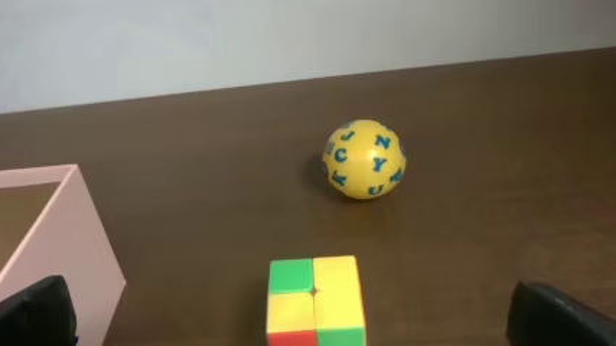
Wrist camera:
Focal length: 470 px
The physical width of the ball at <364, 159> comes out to 0.062 meters.
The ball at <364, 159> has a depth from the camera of 0.355 meters.
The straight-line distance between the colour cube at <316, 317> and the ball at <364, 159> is 0.148 meters.
